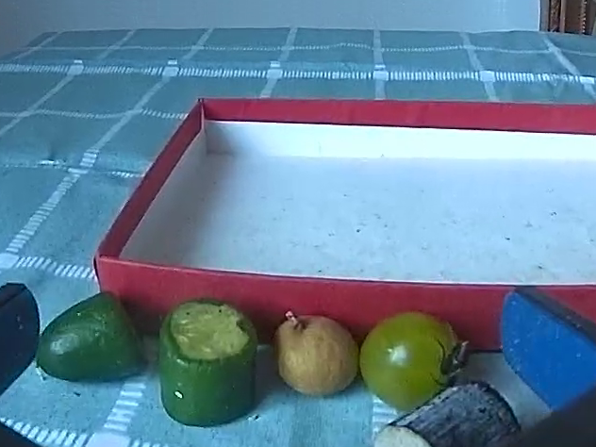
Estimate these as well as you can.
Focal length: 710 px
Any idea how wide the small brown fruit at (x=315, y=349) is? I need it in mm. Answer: roughly 27 millimeters
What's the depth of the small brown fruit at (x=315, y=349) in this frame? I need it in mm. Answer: roughly 225 millimeters
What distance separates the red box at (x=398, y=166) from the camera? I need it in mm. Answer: roughly 402 millimeters
